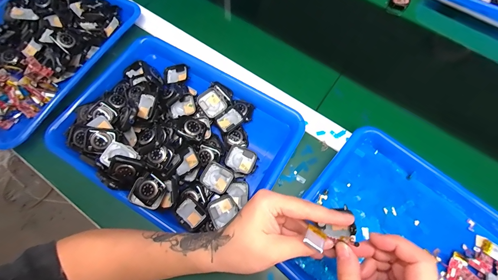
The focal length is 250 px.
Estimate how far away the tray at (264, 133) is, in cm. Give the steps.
Opposite edges: (103, 72), (271, 188)
Real span ≈ 31.3 cm
Span in the image = √((271 - 103)² + (188 - 72)²) = 204 px
Depth = focal length × real span / span in the image = 250 × 31.3 / 204 = 38.4 cm
